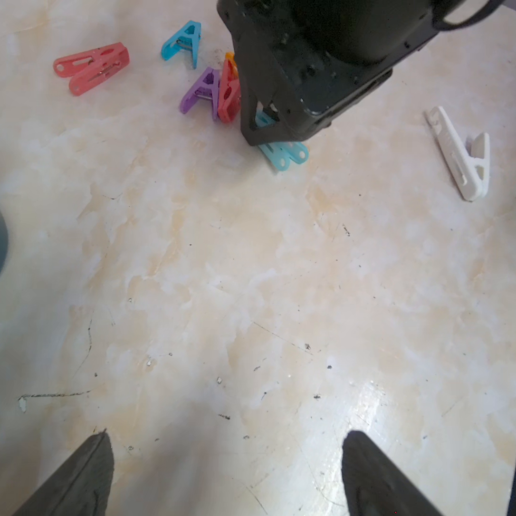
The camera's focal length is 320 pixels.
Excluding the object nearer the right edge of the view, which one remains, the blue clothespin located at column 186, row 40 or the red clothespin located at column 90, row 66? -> The red clothespin.
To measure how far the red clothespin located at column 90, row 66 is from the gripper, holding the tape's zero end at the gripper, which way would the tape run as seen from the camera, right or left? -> Left.
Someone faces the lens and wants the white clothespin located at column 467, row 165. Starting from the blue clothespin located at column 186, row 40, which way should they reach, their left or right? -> Left.
